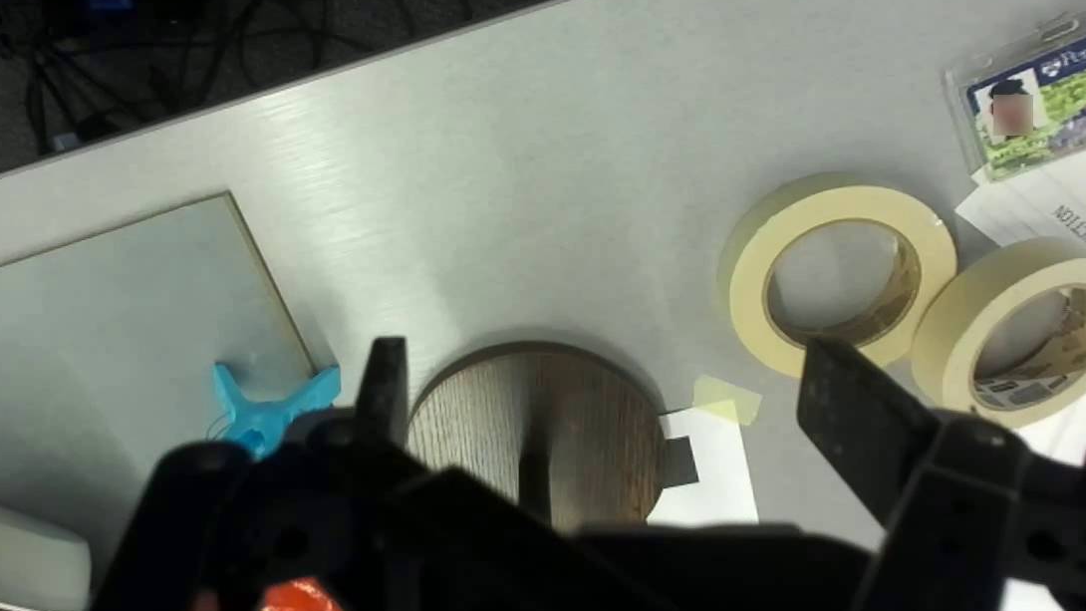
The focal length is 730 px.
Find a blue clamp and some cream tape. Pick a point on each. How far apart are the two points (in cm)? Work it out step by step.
Blue clamp: pixel (259, 419), depth ~ 41.3 cm
Cream tape: pixel (826, 199), depth ~ 37.4 cm
Gap in the image plane ~ 32.4 cm
Depth gap = 41.3 - 37.4 = 3.9 cm
Distance = sqrt(gap in the image plane**2 + depth gap**2) = sqrt(32.4**2 + 3.9**2) = 32.6 cm
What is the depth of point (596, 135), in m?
0.396
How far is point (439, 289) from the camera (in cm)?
44.5
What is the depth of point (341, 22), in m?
1.100
